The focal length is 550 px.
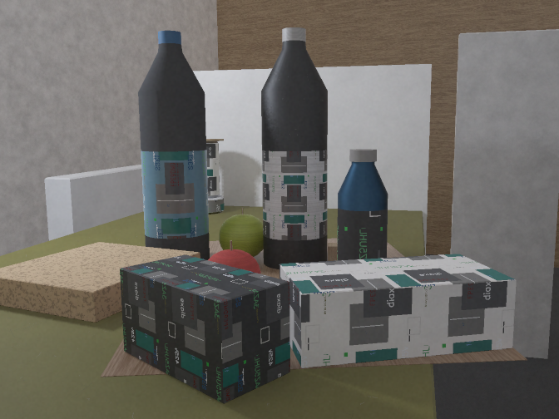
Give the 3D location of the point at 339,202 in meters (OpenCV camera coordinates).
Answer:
(0.067, -0.008, 0.602)

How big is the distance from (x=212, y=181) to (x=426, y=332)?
812 millimetres

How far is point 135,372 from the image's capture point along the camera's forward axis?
1.382ft

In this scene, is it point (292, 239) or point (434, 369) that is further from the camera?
point (434, 369)

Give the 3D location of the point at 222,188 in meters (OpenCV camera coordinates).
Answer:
(-0.136, -0.051, 1.312)

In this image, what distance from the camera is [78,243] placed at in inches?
35.58

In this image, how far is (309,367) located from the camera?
1.391 feet

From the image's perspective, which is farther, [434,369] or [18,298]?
[434,369]

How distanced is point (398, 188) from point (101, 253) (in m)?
0.725

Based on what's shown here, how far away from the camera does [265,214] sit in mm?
727

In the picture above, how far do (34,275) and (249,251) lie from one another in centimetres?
27.7

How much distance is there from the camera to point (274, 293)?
1.298ft

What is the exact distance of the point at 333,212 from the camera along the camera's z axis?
1.198m

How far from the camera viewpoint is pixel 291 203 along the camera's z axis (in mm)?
700

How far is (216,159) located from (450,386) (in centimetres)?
123.6

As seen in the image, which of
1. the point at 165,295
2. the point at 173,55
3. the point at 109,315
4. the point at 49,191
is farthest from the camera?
the point at 49,191

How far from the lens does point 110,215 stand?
157.0 cm

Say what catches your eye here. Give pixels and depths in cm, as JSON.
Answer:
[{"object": "box", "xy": [69, 280], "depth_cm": 56.6}, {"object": "bottle", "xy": [174, 152], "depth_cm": 71.2}]
